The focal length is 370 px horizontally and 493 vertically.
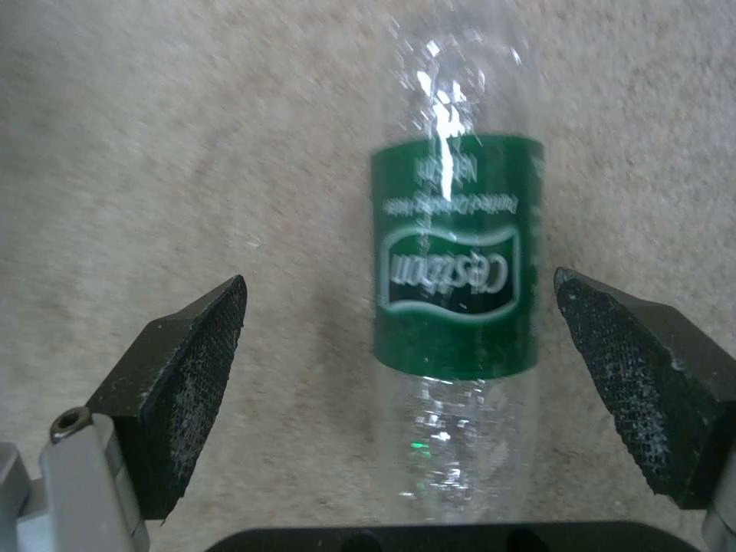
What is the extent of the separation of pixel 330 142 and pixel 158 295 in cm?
9.5

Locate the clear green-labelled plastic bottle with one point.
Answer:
(451, 308)

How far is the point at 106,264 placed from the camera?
17.3cm

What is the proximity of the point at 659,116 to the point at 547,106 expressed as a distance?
4.8cm

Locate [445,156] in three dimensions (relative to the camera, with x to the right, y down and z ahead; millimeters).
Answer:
(23, -28, 112)

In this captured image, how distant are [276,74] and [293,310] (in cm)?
8.0

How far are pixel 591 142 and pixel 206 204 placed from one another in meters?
0.172

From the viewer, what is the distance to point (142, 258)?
17.2 cm

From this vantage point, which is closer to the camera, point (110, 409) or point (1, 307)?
point (110, 409)

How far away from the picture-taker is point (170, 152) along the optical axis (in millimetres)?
170

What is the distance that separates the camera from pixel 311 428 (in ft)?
0.555

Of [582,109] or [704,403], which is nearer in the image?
[704,403]

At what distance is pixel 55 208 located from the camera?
0.570 feet

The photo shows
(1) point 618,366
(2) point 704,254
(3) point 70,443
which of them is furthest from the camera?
(2) point 704,254

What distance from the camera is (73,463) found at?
0.063m

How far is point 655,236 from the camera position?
0.158 m

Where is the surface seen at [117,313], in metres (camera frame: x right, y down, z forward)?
(-0.117, 0.013, 0.173)

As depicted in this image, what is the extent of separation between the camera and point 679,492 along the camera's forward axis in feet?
0.256
